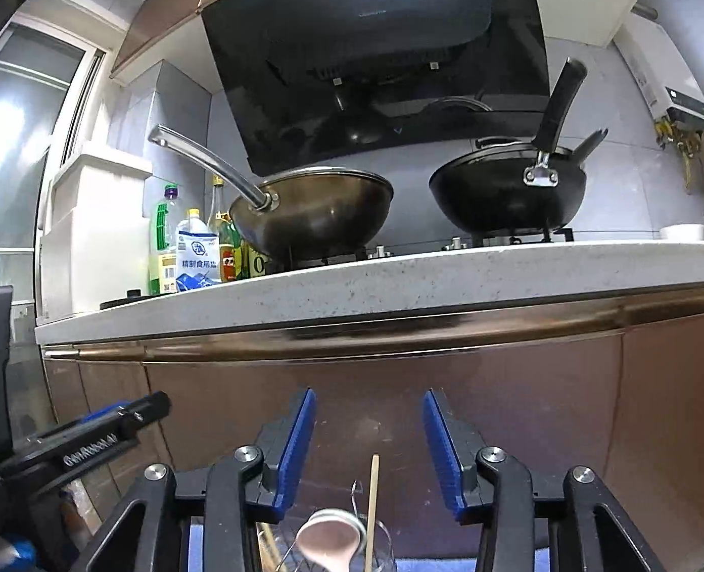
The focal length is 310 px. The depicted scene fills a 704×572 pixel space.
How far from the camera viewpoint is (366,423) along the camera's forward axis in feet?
0.88

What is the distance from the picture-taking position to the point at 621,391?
205 mm

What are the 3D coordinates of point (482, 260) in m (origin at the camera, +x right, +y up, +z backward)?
(0.104, 0.021, -0.234)

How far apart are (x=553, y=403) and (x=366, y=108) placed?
2.568 feet

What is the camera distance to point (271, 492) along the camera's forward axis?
62 millimetres

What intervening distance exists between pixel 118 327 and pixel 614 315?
1.944ft

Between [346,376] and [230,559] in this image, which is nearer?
[230,559]

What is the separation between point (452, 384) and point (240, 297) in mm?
212

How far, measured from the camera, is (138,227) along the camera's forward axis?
59.0cm

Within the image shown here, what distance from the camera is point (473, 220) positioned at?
51.6cm

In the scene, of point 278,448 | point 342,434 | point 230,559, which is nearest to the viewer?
point 230,559

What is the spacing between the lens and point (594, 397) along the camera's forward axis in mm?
213

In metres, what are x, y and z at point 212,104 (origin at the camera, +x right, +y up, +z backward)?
(-0.558, 0.730, -0.998)

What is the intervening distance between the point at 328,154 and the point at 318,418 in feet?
2.47

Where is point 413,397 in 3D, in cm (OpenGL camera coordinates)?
(5.3, -9.7, -25.7)

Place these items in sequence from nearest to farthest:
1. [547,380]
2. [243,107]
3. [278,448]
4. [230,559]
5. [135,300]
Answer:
[230,559] < [278,448] < [547,380] < [135,300] < [243,107]

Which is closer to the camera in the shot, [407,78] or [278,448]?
[278,448]

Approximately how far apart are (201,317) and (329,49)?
2.071 feet

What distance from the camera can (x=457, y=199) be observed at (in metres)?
0.51

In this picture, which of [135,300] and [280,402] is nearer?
[280,402]

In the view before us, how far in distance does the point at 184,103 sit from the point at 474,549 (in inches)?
52.78

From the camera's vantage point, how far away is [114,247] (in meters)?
0.52

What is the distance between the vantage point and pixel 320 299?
0.27m
